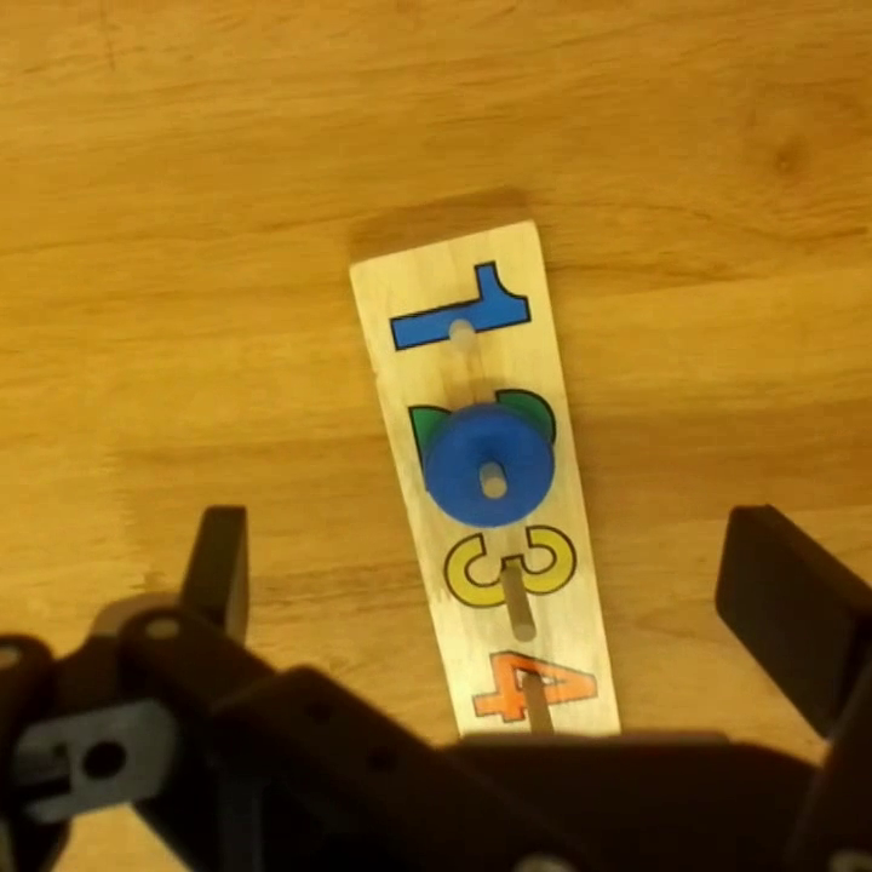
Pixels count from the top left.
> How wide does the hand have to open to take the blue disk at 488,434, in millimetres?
Close to 37 millimetres.
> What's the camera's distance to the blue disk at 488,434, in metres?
That's 0.254 metres.
